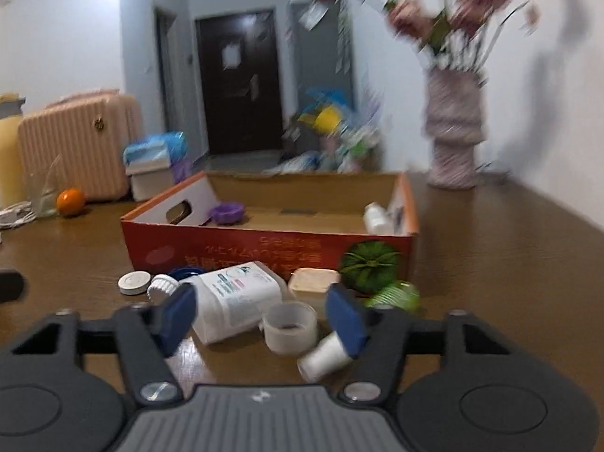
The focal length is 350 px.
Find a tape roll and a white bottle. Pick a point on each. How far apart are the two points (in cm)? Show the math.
Tape roll: at (290, 327), depth ~ 26.7 cm
White bottle: at (238, 299), depth ~ 27.6 cm
Offset in the image plane ~ 4.7 cm
Depth offset = 27.6 - 26.7 = 0.9 cm
Total distance = sqrt(offset in the image plane**2 + depth offset**2) = sqrt(4.7**2 + 0.9**2) = 4.8 cm
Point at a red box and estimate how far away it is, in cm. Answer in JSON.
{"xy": [261, 245], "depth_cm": 33.7}
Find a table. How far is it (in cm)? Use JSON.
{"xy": [517, 269], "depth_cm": 32.3}
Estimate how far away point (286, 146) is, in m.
4.586
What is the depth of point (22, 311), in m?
0.326
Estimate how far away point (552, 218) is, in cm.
42.9
